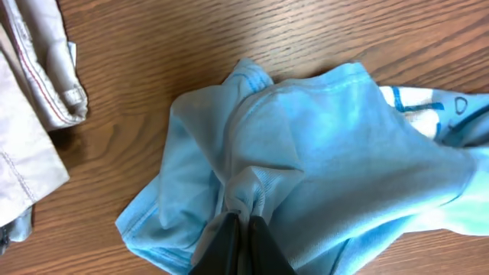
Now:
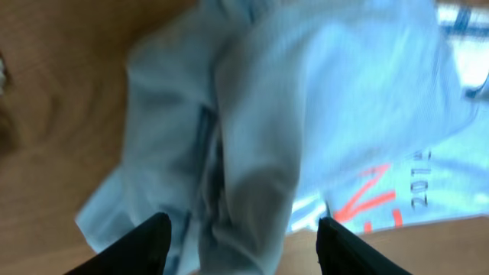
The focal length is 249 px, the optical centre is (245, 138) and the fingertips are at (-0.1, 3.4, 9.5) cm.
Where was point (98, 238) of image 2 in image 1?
[132, 235]
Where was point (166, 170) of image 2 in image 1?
[190, 181]
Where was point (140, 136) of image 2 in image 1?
[174, 155]
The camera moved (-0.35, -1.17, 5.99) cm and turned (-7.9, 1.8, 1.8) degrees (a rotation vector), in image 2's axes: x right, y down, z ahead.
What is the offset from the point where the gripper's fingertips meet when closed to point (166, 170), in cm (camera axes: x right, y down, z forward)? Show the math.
Same point in image 1: (190, 181)
Lens distortion: small
Corrected for the turn = (190, 181) rotated by (7.9, -1.8, -1.8) degrees = (183, 148)
Disparity in y = 148 − 170 = -22 px
Pixels from centre = 148 − 138 = 10 px
Depth = (focal length × move down − pixels from centre × move ahead) / disparity = (249 × (-1.17) − 10 × 5.99) / (-22) = (-291.33 − 59.9) / (-22) = -351.23 / (-22) = 16.0 cm
Right of the camera = (x − centre x) × depth / focal length = (166 − 245) × 16.0 / 249 = -5.1 cm
Down from the camera = (y − centre y) × depth / focal length = (170 − 138) × 16.0 / 249 = 2.1 cm
From the fingertips = (right, down, depth) − fingertips = (-5.1, 2.1, 16.0) − (-0.1, 3.4, 9.5) = (-5.0, -1.3, 6.5) cm
Between the fingers? no
